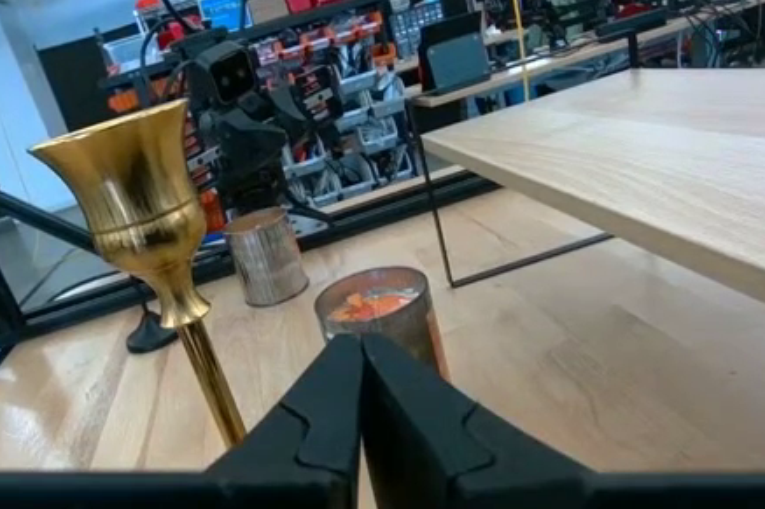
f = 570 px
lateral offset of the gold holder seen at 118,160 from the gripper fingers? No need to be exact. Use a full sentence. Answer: With respect to the gripper tips, the lateral displacement of the gold holder seen at 118,160 is 2 inches to the left.
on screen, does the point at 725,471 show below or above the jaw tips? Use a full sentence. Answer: In the picture, the point at 725,471 is below the jaw tips.
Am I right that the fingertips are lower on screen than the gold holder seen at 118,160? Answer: Yes.
